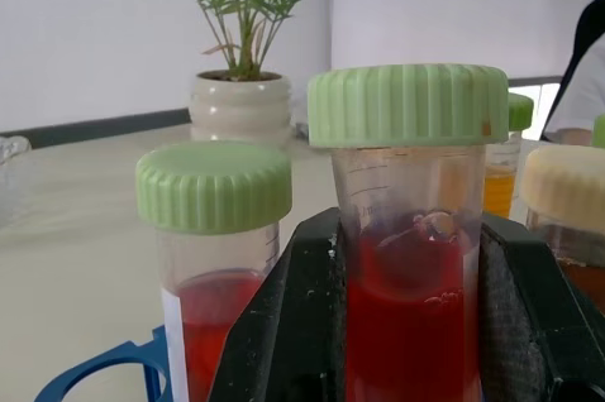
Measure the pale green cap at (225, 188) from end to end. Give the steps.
True size ≈ 3.3 cm
Opposite edges: (137, 188), (290, 188)
Size in the image = 290 − 137 = 153 px
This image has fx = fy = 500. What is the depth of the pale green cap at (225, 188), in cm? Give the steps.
Depth = focal length × true size ÷ size in the image = 500 × 3.3 ÷ 153 = 10.8 cm
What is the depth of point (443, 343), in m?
0.080
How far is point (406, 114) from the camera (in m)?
0.069
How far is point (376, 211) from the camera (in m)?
0.080
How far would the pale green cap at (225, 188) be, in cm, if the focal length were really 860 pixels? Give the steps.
Depth = focal length × true size ÷ size in the image = 860 × 3.3 ÷ 153 = 18.5 cm
